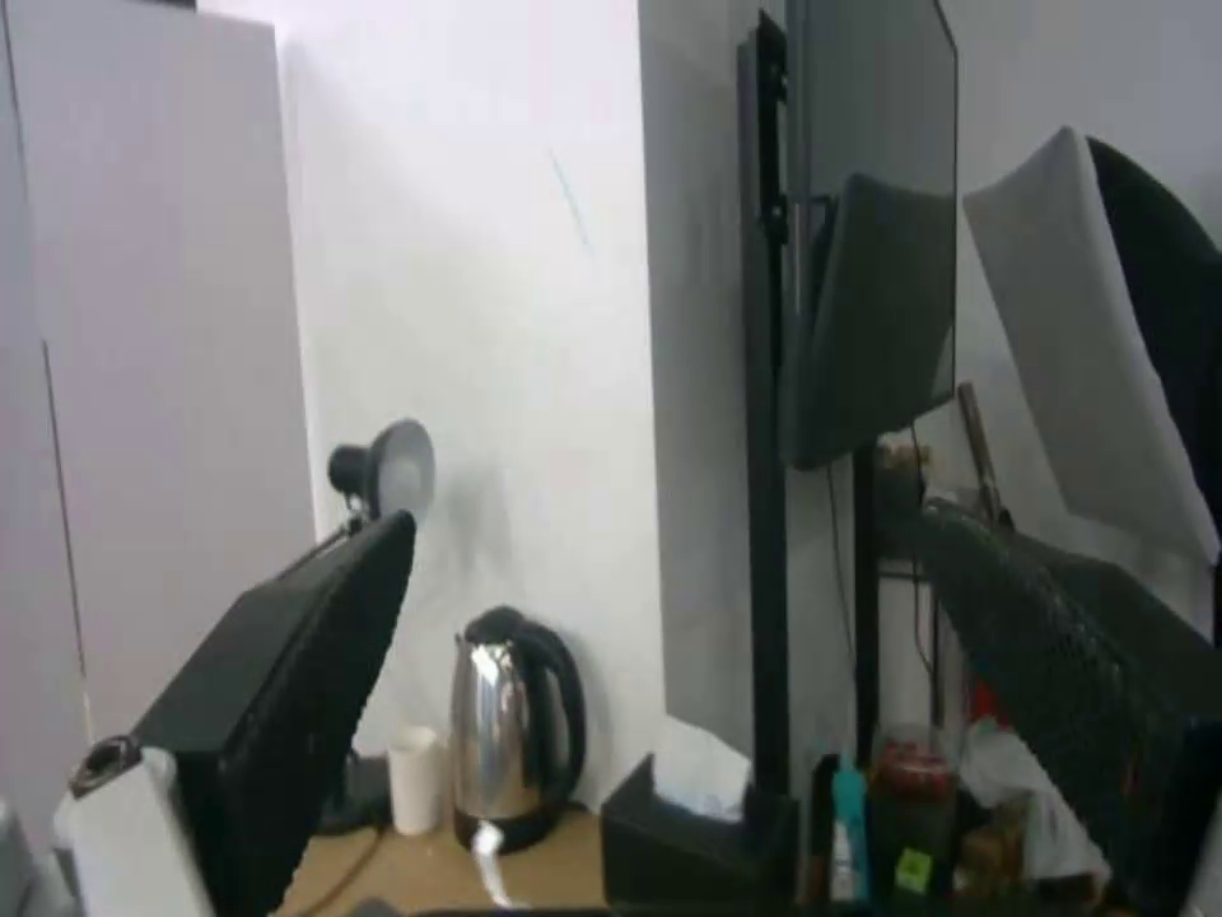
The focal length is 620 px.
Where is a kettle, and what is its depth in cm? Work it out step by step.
Location: (511, 781)
Endpoints: (452, 729), (584, 729)
Size in the image = 584 - 452 = 132 px
Actual size ~ 18.4 cm
Distance = focal length * actual size / size in the image = 620 * 18.4 / 132 = 86.4 cm
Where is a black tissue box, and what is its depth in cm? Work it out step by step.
Location: (668, 855)
Endpoints: (601, 830), (796, 830)
Size in the image = 796 - 601 = 195 px
Actual size ~ 22.7 cm
Distance = focal length * actual size / size in the image = 620 * 22.7 / 195 = 72.2 cm
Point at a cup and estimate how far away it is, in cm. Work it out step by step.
Location: (414, 755)
Endpoints: (390, 780), (442, 780)
Size in the image = 442 - 390 = 52 px
Actual size ~ 7.2 cm
Distance = focal length * actual size / size in the image = 620 * 7.2 / 52 = 85.8 cm
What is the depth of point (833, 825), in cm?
108.2
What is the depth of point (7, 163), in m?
1.018
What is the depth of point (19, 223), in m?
1.027
